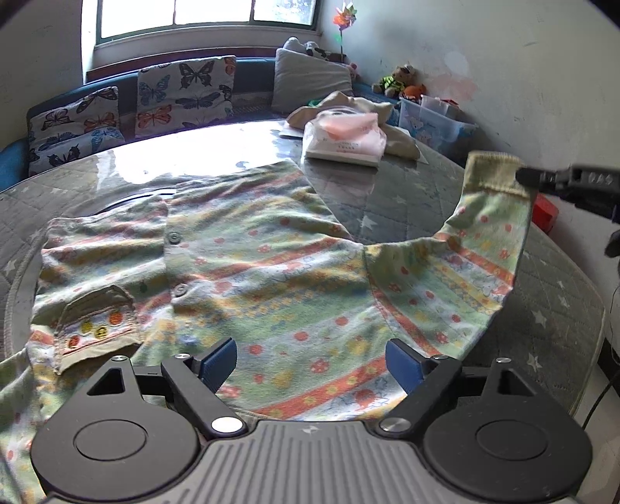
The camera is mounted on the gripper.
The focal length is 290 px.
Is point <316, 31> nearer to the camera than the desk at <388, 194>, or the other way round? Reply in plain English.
The desk at <388, 194>, by the look of it.
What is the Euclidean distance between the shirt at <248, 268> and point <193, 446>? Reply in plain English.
Roughly 20.0cm.
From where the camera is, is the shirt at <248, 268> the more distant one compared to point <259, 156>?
No
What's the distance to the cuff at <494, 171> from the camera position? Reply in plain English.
Close to 22.6cm.
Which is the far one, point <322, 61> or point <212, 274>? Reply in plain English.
Point <322, 61> is further.
